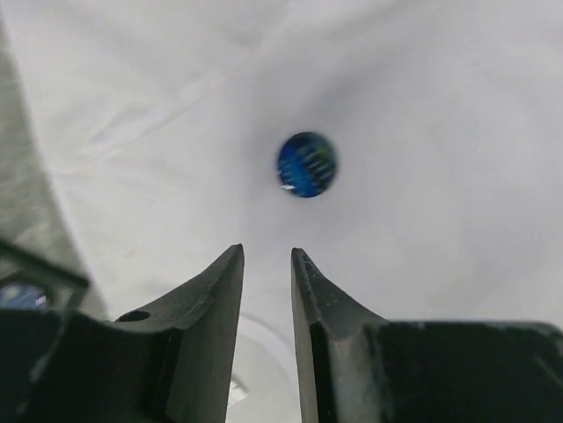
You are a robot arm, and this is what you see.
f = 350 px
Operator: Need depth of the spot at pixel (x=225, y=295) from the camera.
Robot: ~10.3 cm
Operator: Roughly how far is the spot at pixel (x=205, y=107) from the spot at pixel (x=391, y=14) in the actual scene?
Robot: ~13.1 cm
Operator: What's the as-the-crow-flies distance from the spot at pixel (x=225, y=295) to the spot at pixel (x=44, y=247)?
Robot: ~19.8 cm
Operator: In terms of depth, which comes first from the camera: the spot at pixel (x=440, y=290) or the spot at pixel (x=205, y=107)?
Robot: The spot at pixel (x=205, y=107)
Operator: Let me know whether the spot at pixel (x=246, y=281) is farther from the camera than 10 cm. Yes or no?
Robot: Yes
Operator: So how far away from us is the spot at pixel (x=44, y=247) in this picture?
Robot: ~23.6 cm
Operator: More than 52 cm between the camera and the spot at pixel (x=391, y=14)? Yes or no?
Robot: No
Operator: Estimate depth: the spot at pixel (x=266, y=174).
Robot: ~23.4 cm
